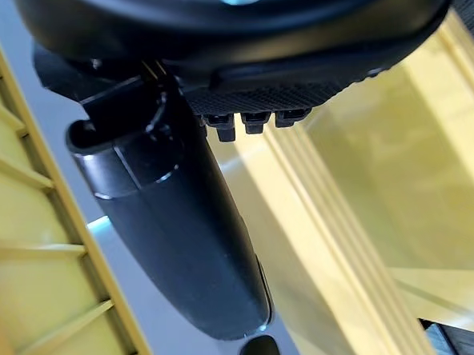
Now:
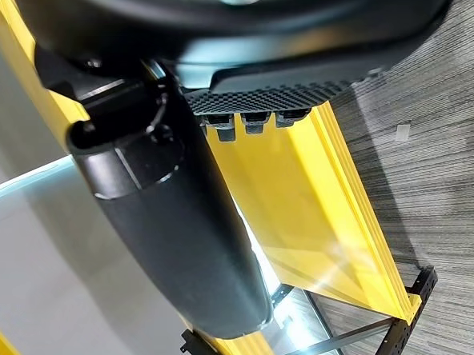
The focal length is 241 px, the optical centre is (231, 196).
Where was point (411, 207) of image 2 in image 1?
out of view
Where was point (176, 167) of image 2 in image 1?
on the gripper
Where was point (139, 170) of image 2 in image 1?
on the gripper
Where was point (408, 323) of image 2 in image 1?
out of view
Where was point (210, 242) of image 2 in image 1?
on the gripper
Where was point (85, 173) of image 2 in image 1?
on the gripper
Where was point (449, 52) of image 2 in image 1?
out of view
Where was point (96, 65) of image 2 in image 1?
on the gripper
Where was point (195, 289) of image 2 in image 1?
on the gripper
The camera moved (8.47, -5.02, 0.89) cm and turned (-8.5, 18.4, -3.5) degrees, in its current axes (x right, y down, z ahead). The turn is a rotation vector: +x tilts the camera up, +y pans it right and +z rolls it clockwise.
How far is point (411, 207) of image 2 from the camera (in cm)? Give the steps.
In image 1: out of view, so can't triangulate
Depth by eye ≈ 68.2 cm
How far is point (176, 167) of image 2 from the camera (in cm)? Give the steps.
In image 1: it moves with the camera, so can't triangulate
Depth by eye ≈ 6.0 cm
